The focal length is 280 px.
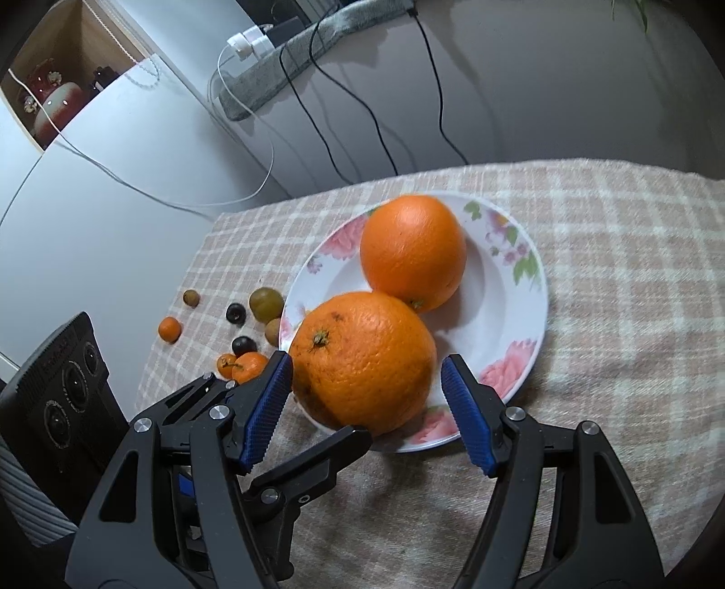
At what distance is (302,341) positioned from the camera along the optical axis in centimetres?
12.3

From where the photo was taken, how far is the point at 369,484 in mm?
140

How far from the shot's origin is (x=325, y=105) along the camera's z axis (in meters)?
0.407

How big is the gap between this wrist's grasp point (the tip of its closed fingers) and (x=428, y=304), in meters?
0.048

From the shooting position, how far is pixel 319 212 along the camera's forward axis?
32.0 cm

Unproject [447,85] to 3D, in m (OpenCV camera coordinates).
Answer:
(0.119, -0.291, 0.314)

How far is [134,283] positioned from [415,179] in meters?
0.481

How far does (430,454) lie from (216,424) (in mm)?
121

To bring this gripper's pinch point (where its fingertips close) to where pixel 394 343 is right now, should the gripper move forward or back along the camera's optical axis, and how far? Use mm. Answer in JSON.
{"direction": "back", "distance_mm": 19}

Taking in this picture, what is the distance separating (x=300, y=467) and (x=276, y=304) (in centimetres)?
18.0

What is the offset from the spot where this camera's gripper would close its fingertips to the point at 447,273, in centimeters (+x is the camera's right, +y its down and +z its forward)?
(4.2, -4.3, 1.1)

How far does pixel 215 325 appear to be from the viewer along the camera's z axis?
311mm

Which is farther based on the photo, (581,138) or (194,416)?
(581,138)

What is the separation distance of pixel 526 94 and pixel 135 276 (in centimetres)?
68.9

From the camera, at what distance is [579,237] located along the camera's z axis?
0.157m

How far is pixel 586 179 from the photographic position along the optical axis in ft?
0.565

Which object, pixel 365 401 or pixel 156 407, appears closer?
pixel 365 401

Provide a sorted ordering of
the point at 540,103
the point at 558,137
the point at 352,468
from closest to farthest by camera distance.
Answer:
1. the point at 352,468
2. the point at 540,103
3. the point at 558,137

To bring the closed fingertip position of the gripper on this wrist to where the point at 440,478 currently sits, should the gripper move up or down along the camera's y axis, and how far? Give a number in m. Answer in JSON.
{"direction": "down", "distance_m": 0.071}

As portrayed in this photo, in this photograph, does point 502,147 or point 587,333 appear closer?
point 587,333

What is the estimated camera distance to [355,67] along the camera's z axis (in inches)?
12.84

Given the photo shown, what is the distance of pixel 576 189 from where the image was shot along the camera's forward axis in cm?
17.4

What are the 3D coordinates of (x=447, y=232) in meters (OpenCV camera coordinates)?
(0.043, -0.028, 0.139)

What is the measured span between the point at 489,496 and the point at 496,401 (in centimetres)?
8.2

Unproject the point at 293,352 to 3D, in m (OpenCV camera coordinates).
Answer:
(-0.033, 0.031, 0.126)

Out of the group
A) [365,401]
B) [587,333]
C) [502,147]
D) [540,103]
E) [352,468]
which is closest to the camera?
[365,401]

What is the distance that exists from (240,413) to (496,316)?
138 millimetres
